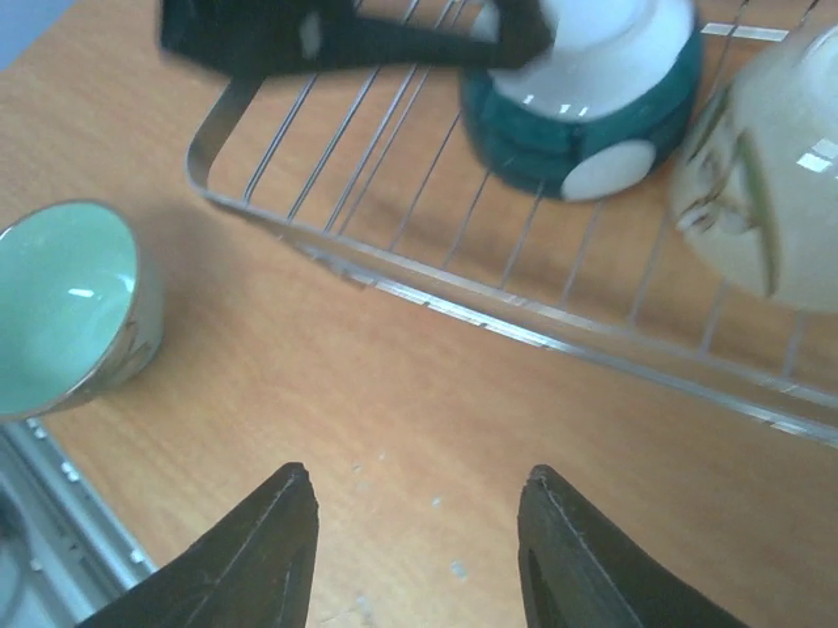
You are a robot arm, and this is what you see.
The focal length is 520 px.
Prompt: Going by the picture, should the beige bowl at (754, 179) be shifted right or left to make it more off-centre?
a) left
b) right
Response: b) right

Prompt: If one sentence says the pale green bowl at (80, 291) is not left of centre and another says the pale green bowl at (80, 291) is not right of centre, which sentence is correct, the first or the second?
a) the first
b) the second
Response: b) the second

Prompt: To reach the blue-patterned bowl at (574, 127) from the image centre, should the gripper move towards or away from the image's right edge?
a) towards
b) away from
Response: a) towards

